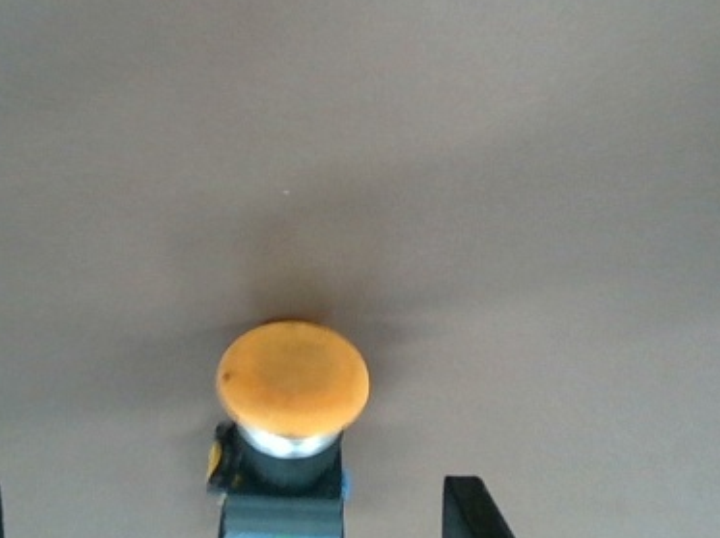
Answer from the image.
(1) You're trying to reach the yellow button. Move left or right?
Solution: right
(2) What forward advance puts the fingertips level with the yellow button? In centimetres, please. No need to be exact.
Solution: 3 centimetres
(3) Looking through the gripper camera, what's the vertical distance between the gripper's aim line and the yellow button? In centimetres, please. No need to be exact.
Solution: 2 centimetres up
